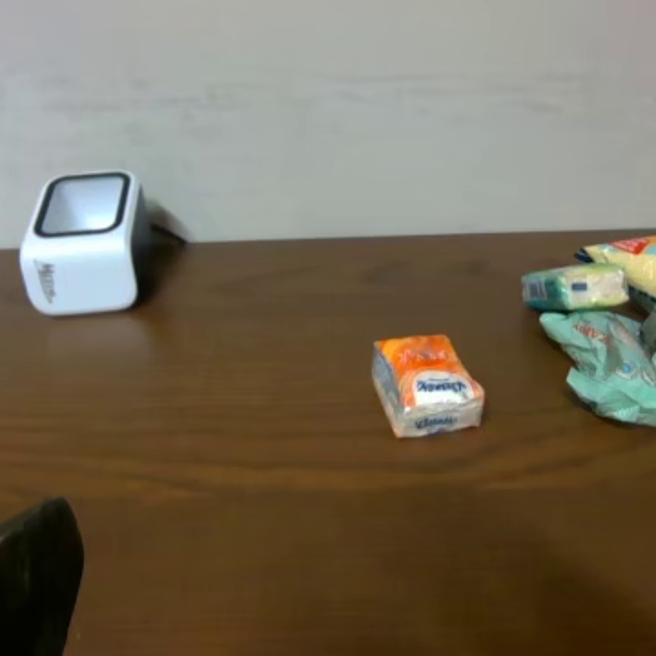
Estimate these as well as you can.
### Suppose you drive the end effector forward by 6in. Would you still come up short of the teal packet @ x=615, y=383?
Yes.

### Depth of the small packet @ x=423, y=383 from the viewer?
Maybe 14.0in.

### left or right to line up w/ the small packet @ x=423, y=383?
I'd say right.

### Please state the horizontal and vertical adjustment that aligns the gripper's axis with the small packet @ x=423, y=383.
It's 1.2in to the right and 4.3in down in the gripper's frame.

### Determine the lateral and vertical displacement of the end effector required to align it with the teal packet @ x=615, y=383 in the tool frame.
The in-plane displacement from the gripper axis to the teal packet @ x=615, y=383 amounts to 5.9in to the right and 4.4in down.

